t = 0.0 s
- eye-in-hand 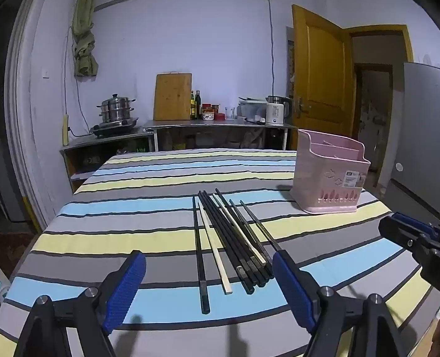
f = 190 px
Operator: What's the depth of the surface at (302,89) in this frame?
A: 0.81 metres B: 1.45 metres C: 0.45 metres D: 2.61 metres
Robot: B: 1.45 metres
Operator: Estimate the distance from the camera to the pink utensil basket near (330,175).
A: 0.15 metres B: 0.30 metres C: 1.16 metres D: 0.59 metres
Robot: B: 0.30 metres
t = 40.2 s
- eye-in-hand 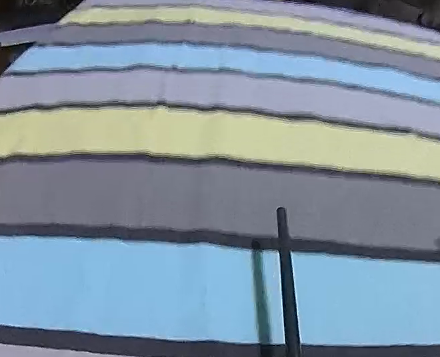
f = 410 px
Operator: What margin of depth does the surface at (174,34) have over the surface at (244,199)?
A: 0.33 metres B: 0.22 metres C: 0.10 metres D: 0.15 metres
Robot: D: 0.15 metres
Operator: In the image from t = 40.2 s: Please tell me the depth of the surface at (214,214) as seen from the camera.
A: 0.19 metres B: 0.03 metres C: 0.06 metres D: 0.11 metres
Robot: A: 0.19 metres
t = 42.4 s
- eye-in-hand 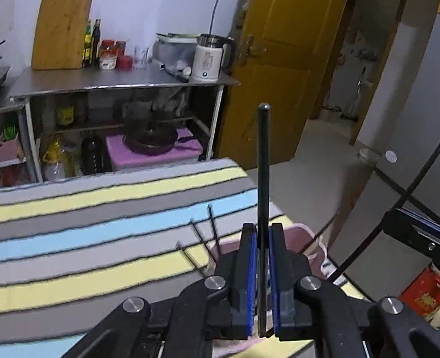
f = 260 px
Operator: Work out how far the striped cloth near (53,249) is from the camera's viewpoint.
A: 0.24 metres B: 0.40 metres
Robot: B: 0.40 metres
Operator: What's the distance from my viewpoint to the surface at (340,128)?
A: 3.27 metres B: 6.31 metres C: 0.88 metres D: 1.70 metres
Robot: A: 3.27 metres
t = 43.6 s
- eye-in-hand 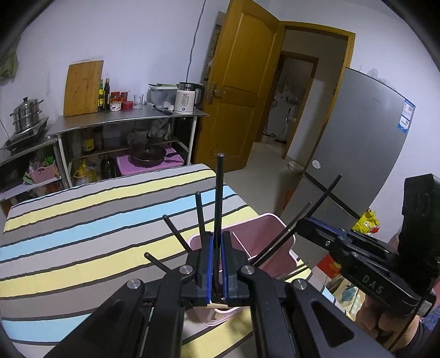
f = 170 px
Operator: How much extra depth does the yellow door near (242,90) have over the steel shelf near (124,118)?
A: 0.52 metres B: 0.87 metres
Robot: A: 0.52 metres
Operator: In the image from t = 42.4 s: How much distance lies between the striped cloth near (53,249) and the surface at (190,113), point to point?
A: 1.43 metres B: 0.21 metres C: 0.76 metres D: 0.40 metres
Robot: A: 1.43 metres
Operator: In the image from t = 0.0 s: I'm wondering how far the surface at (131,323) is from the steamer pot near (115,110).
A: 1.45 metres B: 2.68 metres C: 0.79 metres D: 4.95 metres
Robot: A: 1.45 metres
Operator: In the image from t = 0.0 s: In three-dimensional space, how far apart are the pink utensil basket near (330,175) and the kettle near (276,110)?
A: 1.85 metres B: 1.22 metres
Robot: B: 1.22 metres
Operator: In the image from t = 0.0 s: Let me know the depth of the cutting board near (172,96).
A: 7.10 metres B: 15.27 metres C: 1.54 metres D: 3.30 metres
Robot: C: 1.54 metres
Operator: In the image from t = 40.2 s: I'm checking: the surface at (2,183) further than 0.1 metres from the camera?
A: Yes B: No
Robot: A: Yes
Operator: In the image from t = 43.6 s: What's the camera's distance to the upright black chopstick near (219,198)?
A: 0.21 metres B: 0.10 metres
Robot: B: 0.10 metres
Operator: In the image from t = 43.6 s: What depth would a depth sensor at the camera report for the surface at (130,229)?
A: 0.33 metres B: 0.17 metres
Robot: A: 0.33 metres
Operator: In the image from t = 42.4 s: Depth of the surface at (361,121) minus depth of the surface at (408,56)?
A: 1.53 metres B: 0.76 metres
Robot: B: 0.76 metres
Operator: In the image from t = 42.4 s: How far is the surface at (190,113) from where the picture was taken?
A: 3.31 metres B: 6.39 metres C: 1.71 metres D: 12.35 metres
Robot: C: 1.71 metres
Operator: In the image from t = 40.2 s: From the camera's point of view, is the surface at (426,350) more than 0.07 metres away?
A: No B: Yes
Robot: B: Yes
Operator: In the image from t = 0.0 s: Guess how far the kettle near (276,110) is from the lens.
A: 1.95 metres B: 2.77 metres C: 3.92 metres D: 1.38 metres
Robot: D: 1.38 metres
